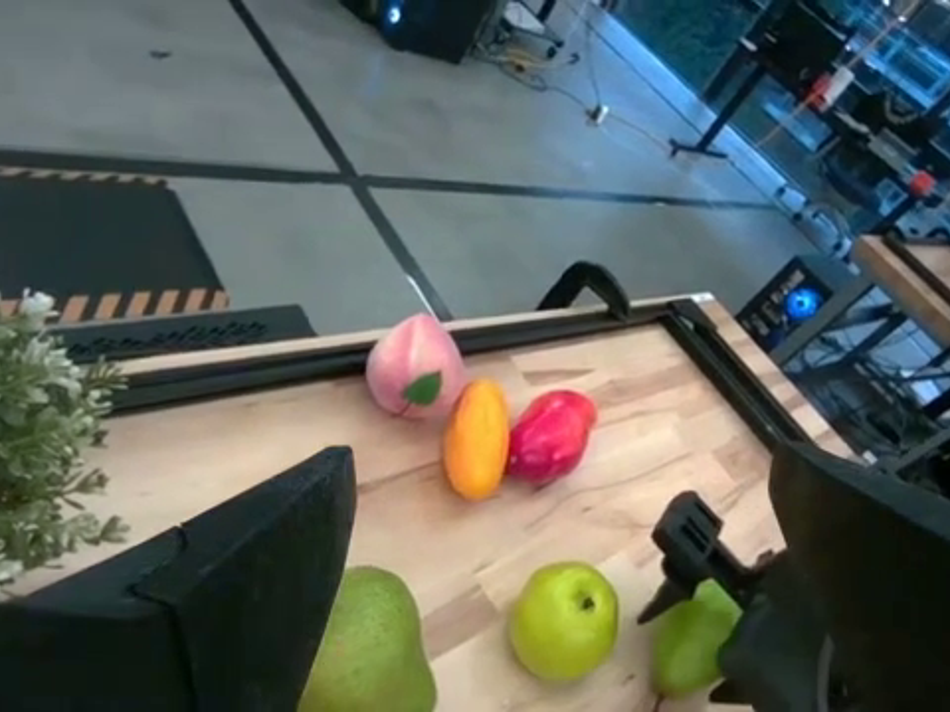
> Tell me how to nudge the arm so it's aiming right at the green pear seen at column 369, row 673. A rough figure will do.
left by 8 centimeters; down by 20 centimeters
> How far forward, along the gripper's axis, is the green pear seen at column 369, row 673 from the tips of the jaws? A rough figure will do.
approximately 15 centimeters
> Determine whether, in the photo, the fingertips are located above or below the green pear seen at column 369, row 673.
above
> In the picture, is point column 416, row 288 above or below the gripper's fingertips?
above
